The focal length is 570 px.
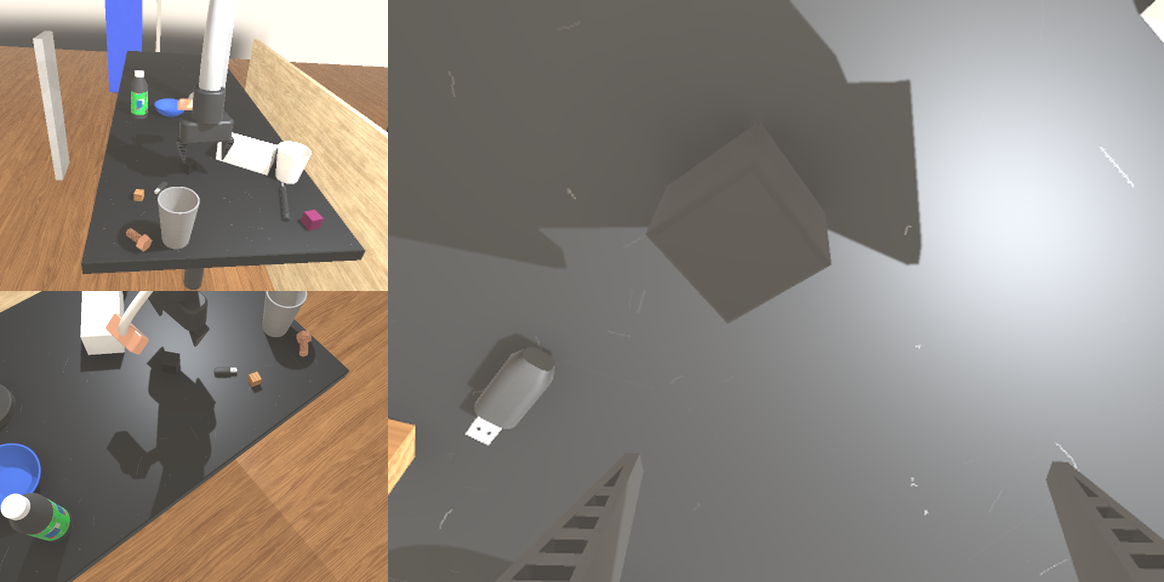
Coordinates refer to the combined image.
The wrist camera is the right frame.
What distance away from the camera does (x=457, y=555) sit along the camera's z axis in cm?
24.1

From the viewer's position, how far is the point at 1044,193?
145 millimetres

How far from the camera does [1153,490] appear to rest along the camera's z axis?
0.209 meters

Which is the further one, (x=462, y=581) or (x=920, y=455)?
(x=462, y=581)

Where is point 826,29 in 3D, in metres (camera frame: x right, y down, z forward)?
(0.011, -0.058, 0.125)

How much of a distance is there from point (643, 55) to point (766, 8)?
30 millimetres

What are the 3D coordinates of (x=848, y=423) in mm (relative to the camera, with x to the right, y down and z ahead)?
(24, 45, 193)

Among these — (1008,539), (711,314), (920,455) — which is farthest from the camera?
(1008,539)

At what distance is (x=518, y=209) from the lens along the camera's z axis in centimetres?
15.1

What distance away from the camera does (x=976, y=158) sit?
141 millimetres

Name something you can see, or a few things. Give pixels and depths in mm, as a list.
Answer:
- block (742,226): 120 mm
- plug (511,393): 174 mm

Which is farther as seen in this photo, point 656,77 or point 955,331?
point 955,331

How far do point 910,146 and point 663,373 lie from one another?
10.2cm

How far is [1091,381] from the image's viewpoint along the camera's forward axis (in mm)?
180

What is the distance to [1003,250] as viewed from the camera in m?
0.155

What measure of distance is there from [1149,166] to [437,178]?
0.181 m

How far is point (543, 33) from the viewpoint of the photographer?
0.416 ft

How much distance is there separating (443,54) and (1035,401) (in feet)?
0.633
